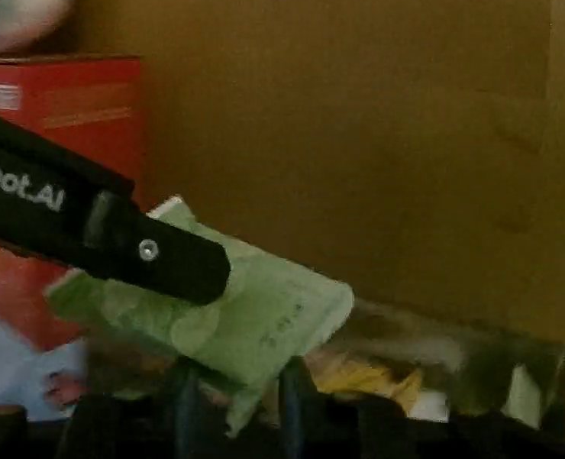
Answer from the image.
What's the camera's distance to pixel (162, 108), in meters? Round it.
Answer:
0.42 meters
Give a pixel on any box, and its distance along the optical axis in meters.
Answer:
(463, 356), 0.25 meters
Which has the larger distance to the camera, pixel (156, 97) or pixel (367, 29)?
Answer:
Pixel (156, 97)
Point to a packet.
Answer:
(250, 318)
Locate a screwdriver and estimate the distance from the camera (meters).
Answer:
Not visible
